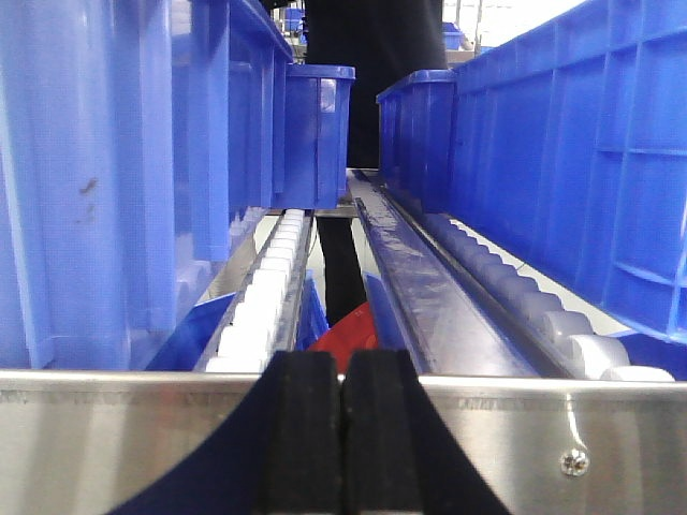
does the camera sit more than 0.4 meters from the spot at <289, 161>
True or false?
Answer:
true
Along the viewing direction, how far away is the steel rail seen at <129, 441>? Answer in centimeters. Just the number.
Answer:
18.4
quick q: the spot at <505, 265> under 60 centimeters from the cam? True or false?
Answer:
true
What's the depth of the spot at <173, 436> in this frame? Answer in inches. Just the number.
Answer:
7.3
